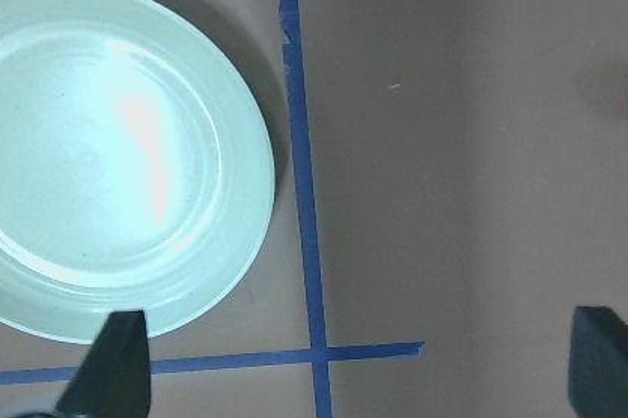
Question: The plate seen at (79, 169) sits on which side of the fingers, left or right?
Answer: Left

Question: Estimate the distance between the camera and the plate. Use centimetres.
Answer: 37.3 cm

